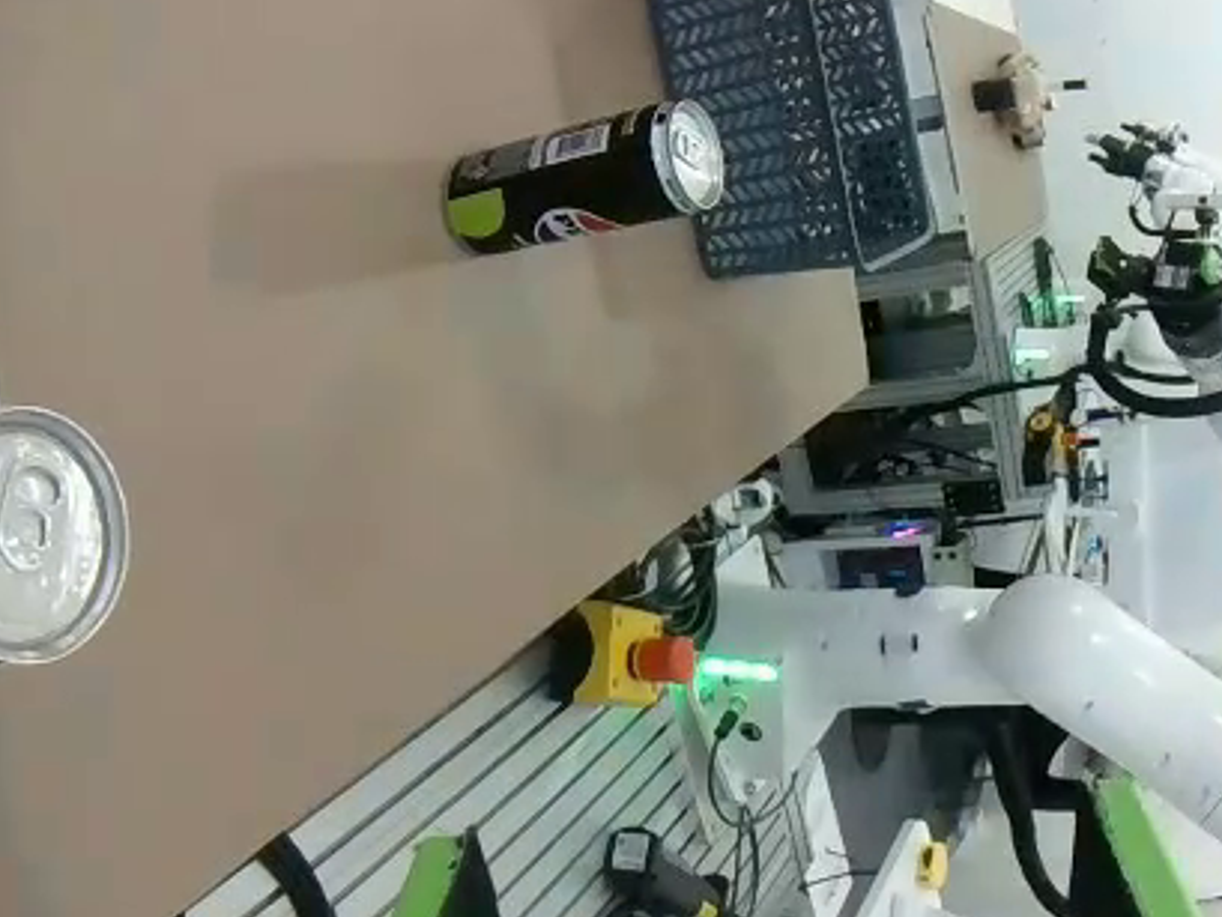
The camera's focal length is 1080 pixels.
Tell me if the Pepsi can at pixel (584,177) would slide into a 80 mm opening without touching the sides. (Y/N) Y
